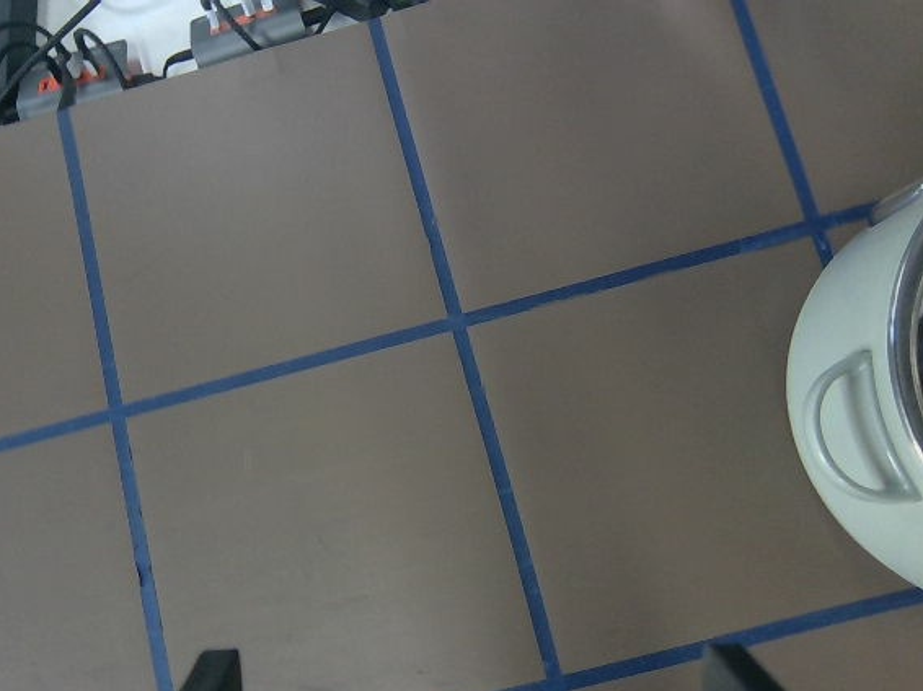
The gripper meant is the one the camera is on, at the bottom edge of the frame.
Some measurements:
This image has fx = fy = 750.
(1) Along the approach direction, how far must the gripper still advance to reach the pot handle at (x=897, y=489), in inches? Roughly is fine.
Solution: 7 inches.
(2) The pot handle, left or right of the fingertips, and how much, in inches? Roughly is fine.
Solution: Right: 9 inches.
